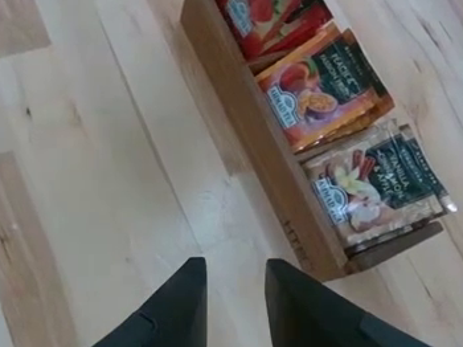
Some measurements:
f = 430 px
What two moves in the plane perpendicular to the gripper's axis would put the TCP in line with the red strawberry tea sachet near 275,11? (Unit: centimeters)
To center the red strawberry tea sachet near 275,11 on the tool axis, the gripper moves 4.5 cm right and 7.3 cm up.
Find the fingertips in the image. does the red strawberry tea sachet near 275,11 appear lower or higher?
In the image, the red strawberry tea sachet near 275,11 appears higher than the fingertips.
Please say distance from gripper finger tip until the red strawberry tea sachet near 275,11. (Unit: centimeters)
The fingertips are 25.3 cm from the red strawberry tea sachet near 275,11.
